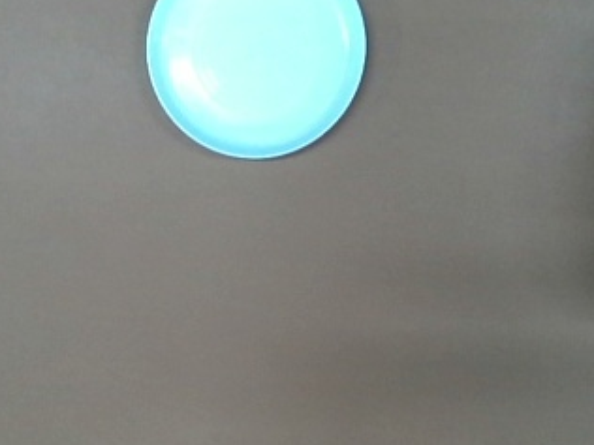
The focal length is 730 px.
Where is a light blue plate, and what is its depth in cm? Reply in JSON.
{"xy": [258, 47], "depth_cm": 62.9}
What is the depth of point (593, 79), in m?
0.619
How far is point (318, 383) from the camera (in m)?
0.668
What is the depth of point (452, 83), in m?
0.627
